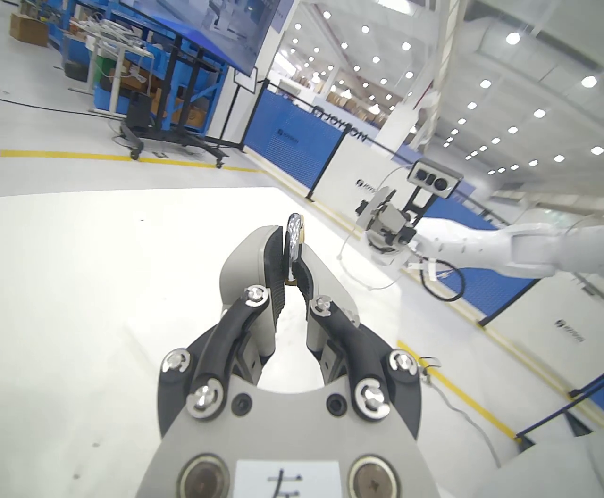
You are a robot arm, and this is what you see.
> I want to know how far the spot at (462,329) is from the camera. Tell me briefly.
It's roughly 2.60 m from the lens.
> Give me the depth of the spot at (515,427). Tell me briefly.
Roughly 1.59 m from the viewpoint.
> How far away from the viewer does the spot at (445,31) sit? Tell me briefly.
Approximately 3.10 m.
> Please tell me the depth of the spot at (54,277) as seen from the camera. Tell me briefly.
It's roughly 0.23 m from the lens.
